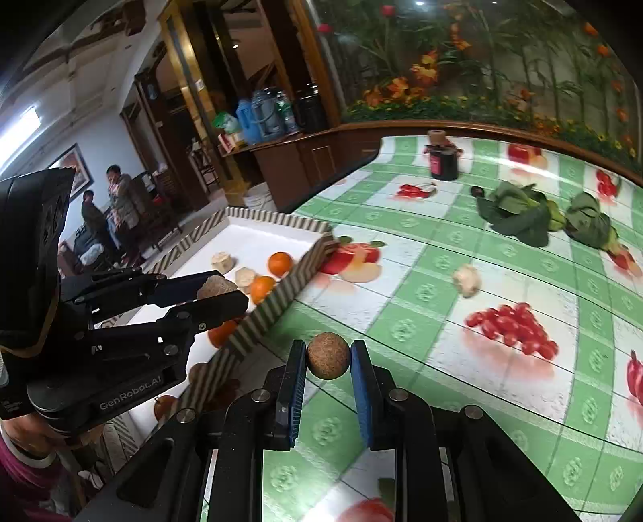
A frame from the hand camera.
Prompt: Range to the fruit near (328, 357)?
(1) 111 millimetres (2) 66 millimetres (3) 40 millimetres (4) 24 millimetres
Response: 1

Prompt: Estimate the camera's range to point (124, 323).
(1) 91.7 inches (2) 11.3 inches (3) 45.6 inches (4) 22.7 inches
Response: 2

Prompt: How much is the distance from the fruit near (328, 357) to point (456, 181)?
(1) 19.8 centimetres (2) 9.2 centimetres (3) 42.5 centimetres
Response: 3

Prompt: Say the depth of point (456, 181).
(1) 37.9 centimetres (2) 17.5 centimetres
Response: 1

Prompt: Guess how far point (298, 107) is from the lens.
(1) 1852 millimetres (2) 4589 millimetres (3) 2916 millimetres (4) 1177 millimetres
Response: 4

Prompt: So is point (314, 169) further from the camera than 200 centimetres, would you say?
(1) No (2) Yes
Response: 1

